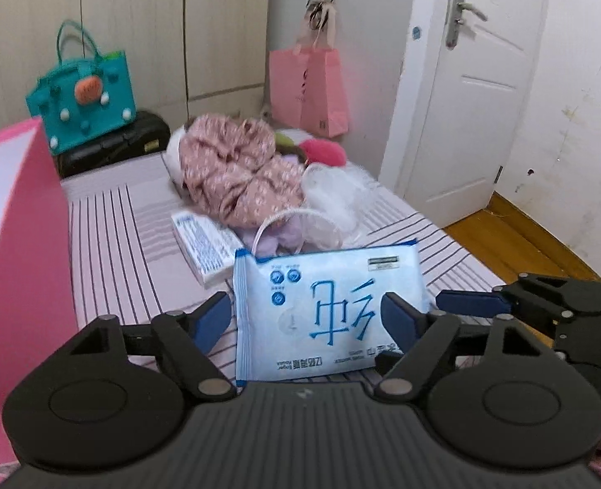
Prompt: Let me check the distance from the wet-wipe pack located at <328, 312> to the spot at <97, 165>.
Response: Approximately 0.783 metres.

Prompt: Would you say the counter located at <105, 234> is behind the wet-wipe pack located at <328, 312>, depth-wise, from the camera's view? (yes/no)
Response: Yes.

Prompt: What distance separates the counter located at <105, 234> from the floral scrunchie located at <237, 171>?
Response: Roughly 0.147 metres.

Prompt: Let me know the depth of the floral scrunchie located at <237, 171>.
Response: It's roughly 0.217 metres from the lens.

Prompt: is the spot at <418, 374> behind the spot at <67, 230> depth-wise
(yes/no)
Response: No.

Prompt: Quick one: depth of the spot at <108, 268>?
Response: The camera is 0.219 metres from the spot at <108, 268>.

